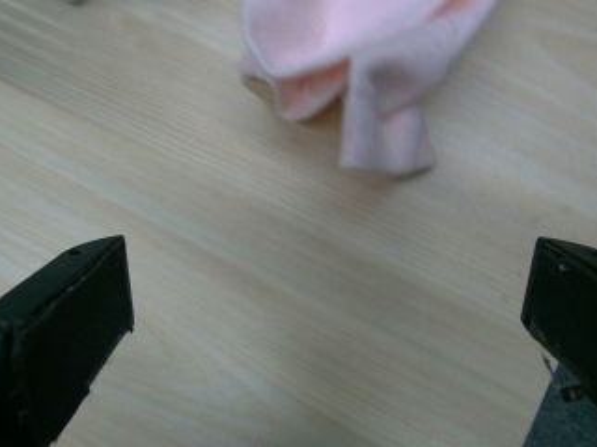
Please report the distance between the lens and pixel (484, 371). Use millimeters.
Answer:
157 millimeters
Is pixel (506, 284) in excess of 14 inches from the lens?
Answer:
nope
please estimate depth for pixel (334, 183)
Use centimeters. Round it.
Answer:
17 centimeters
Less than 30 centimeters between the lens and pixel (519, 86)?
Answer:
yep
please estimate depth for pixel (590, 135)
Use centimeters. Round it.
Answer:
17 centimeters
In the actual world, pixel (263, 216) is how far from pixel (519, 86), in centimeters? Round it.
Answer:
12 centimeters
